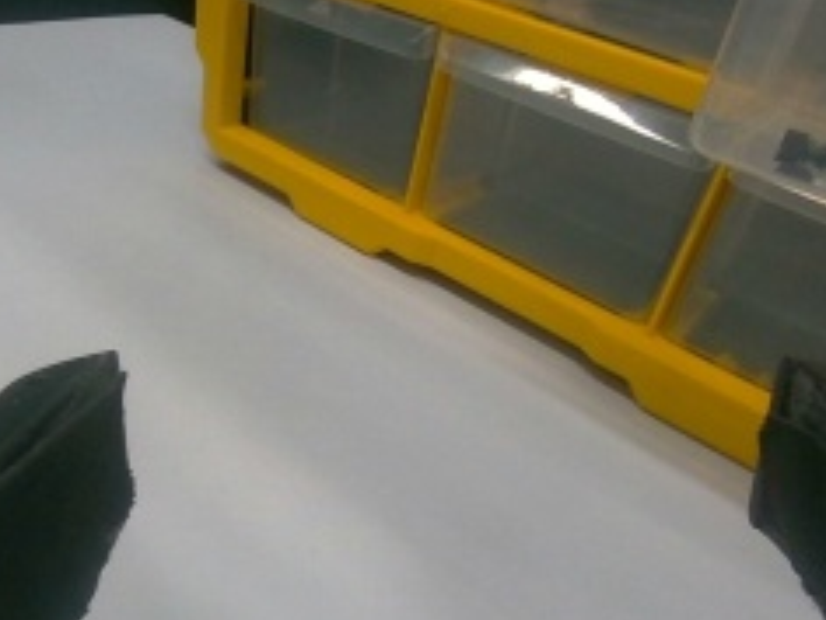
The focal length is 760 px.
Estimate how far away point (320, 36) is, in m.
0.352
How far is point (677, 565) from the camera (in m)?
0.234
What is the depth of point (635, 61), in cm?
26.0
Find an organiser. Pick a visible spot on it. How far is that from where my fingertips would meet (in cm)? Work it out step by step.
Where the fingertips would meet: pixel (422, 397), depth ~ 11.2 cm
Organiser: pixel (568, 169), depth ~ 29.6 cm
Ahead = object depth - fingertip depth = 29.6 - 11.2 = 18.4 cm
Right of the fingertips ~ 7.2 cm
Down from the fingertips ~ -7.8 cm
Total distance = sqrt(ahead**2 + right**2 + down**2) = sqrt(18.4**2 + 7.2**2 + (-7.8)**2) = 21.2 cm
